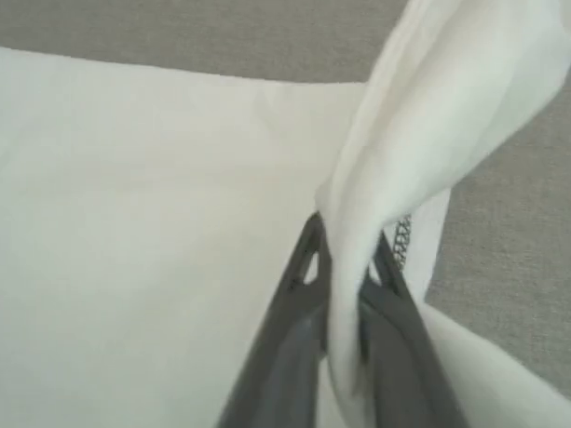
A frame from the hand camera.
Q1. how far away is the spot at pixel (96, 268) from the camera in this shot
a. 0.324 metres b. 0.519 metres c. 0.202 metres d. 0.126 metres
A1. c. 0.202 metres

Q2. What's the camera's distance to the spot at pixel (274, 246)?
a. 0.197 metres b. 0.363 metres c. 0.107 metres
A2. a. 0.197 metres

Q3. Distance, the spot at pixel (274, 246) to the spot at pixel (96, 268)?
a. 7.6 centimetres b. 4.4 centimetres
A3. a. 7.6 centimetres

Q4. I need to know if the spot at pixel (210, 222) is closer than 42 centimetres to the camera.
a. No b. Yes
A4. b. Yes

